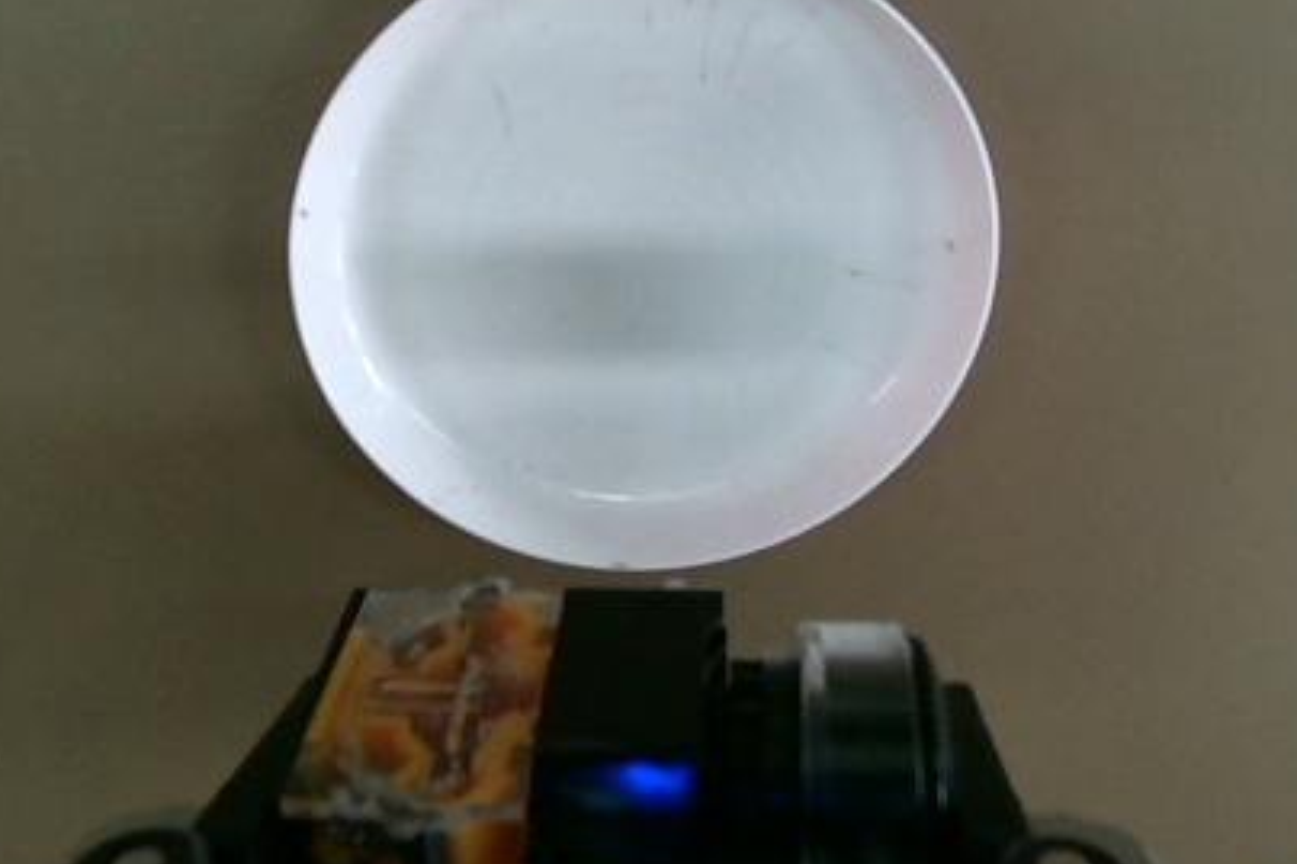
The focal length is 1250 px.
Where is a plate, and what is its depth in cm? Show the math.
Pixel: (646, 223)
Opposite edges: (290, 245), (996, 245)
Apparent size = 996 - 290 = 706 px
Real size ≈ 18.4 cm
Distance from the camera = focal length * real size / apparent size = 1250 * 18.4 / 706 = 32.6 cm
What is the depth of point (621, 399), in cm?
35.7
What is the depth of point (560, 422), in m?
0.357
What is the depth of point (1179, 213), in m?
0.357
